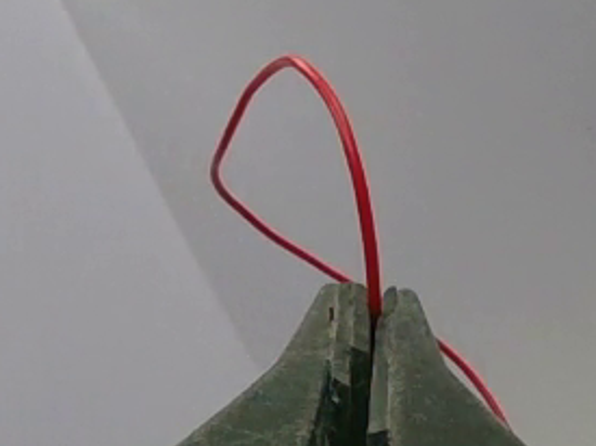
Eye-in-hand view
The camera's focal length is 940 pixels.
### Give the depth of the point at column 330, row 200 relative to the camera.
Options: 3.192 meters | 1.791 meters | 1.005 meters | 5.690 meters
1.005 meters

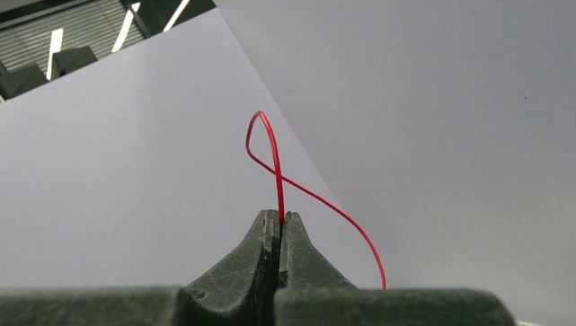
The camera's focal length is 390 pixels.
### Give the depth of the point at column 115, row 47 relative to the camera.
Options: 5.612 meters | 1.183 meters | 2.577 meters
2.577 meters

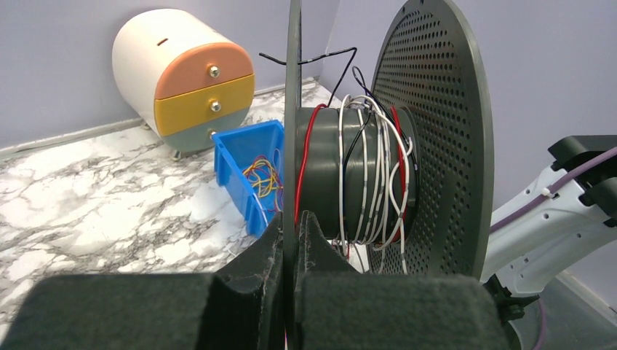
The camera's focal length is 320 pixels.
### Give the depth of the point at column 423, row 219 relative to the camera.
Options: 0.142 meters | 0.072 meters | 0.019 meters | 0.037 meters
0.142 meters

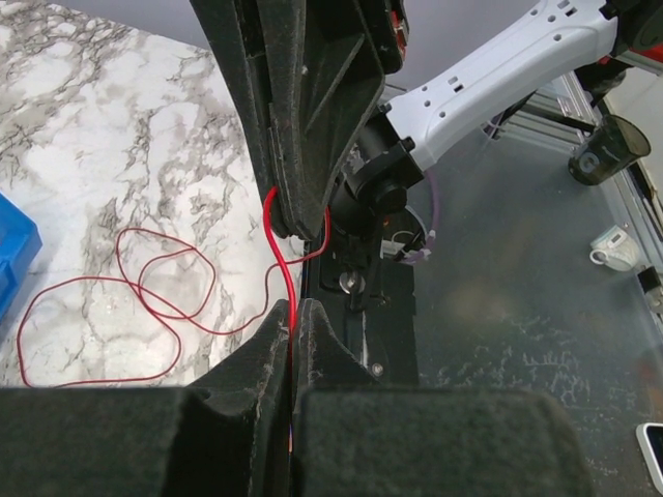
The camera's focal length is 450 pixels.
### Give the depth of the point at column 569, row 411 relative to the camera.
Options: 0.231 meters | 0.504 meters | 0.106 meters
0.504 meters

